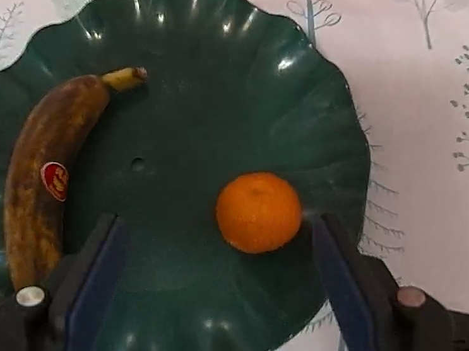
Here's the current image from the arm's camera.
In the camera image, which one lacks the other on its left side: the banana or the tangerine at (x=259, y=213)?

The banana.

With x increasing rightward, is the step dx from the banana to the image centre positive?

Yes.

